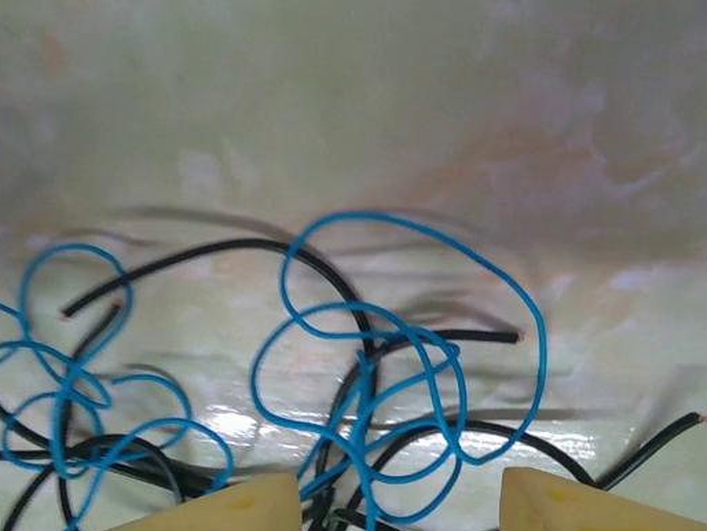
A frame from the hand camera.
sensor-to-surface at (x=40, y=73) distance	17 cm.
farther from viewpoint the surface at (x=630, y=289) vs the surface at (x=285, y=513)	The surface at (x=630, y=289).
distance camera to the surface at (x=405, y=451)	16 cm.
